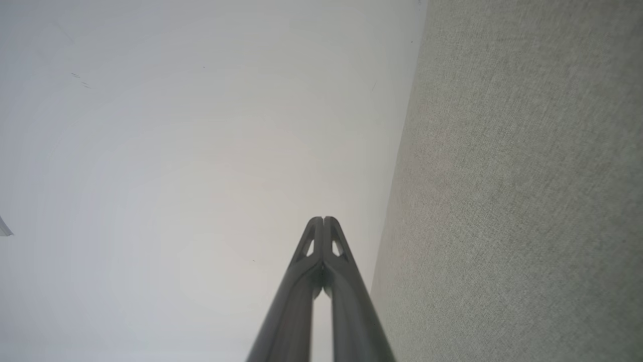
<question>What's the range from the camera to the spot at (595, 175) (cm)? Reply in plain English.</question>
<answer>Looking through the camera, the spot at (595, 175) is about 11.5 cm away.</answer>
